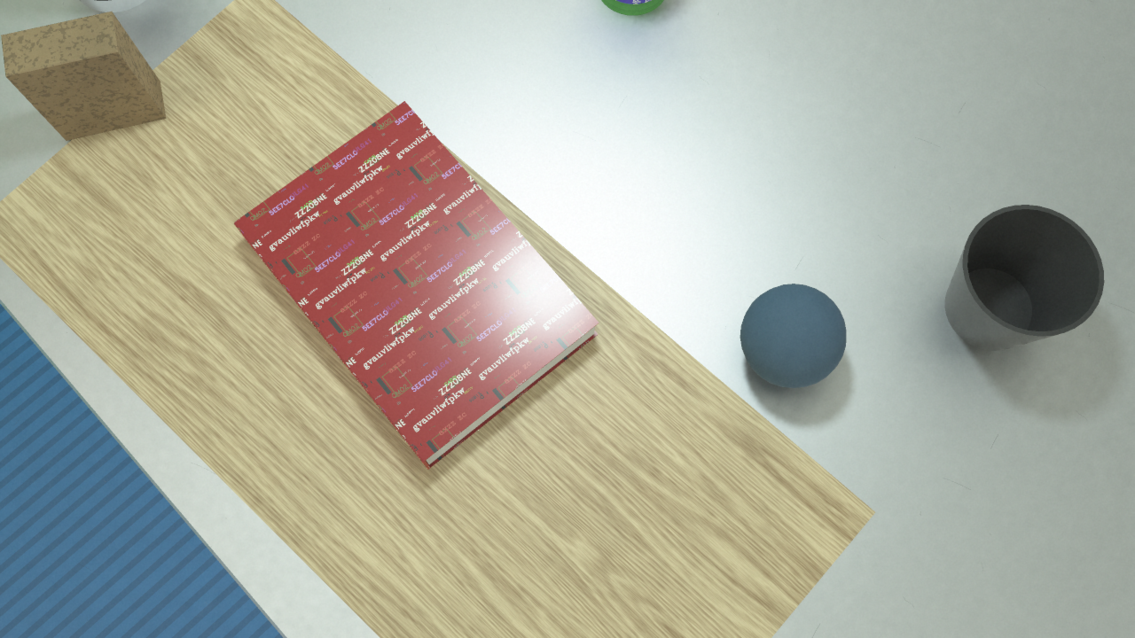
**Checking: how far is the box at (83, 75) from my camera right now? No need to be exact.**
73 cm

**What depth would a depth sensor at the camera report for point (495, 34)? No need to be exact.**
82 cm

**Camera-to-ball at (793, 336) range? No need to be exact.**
68 cm

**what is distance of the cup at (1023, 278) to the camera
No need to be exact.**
75 cm

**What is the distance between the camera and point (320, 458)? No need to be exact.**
73 cm

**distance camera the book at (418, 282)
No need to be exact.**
73 cm

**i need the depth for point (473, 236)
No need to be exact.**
74 cm

